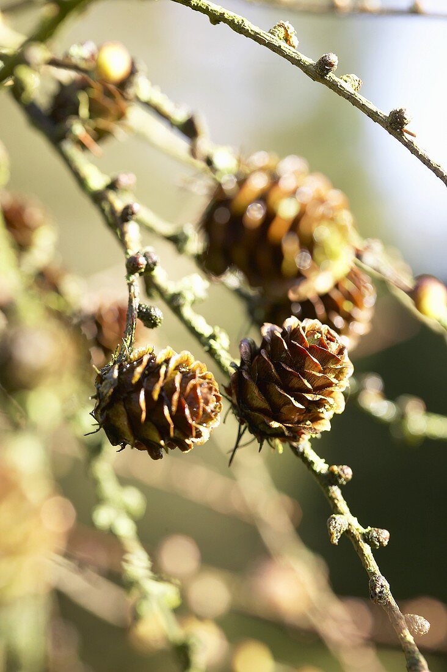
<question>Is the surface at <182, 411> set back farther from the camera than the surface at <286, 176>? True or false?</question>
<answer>False.</answer>
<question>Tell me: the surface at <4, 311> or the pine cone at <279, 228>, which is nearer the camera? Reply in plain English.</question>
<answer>That would be the pine cone at <279, 228>.</answer>
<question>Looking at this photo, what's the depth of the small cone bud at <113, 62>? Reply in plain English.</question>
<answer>About 19.3 cm from the camera.</answer>
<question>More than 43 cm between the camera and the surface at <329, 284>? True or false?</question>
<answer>False.</answer>
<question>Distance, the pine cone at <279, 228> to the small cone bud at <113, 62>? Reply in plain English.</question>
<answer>It's about 4.8 cm.</answer>
